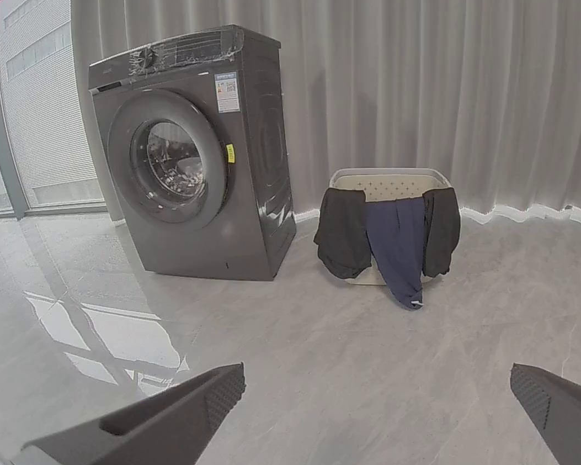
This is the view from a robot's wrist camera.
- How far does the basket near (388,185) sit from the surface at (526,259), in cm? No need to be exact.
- Around 67 centimetres, point to point.
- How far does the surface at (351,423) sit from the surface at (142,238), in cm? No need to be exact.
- Around 100 centimetres, point to point.
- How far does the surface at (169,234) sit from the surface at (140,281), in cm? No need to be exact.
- Around 30 centimetres, point to point.
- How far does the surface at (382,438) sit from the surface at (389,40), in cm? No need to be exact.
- Around 138 centimetres, point to point.
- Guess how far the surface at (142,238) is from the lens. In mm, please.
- That's 1147 millimetres.
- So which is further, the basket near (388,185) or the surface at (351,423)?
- Farther: the basket near (388,185)
